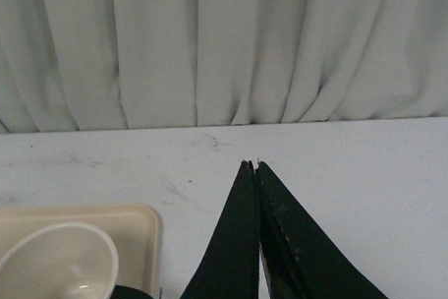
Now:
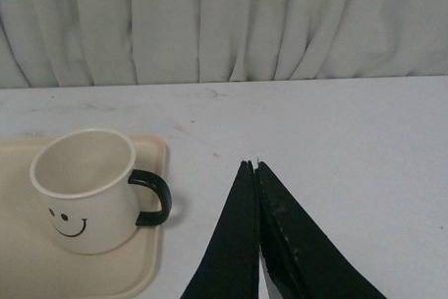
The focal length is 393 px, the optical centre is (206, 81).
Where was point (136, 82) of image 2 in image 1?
[126, 126]
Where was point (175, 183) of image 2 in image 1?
[169, 270]
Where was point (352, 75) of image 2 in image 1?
[369, 116]
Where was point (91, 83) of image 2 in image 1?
[76, 127]
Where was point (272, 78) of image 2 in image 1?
[279, 120]
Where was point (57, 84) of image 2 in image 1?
[37, 129]
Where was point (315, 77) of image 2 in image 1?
[328, 119]
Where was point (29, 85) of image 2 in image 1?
[6, 129]
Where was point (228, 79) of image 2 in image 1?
[229, 122]
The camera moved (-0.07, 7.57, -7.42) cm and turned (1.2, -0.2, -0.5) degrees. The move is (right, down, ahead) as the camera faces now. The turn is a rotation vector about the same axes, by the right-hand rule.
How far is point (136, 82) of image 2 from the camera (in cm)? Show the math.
In image 1: (126, 126)
Lens distortion: small
Without the rotation = (126, 126) rotated by (-1.2, 0.2, 0.5) degrees = (127, 134)
Disparity in y = 134 - 82 = 52 px
Pixels from centre = 134 - 81 = 53 px
Depth = (focal length * move down - pixels from centre * move ahead) / disparity = (393 * 7.57 - 53 * (-7.42)) / 52 = (2975.01 - (-393.26)) / 52 = 3368.27 / 52 = 64.8 cm
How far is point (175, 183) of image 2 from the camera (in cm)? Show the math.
In image 1: (169, 270)
Lens distortion: small
Without the rotation = (169, 270) rotated by (-1.2, 0.2, 0.5) degrees = (168, 280)
Disparity in y = 280 - 183 = 97 px
Pixels from centre = 280 - 81 = 199 px
Depth = (focal length * move down - pixels from centre * move ahead) / disparity = (393 * 7.57 - 199 * (-7.42)) / 97 = (2975.01 - (-1476.58)) / 97 = 4451.59 / 97 = 45.9 cm
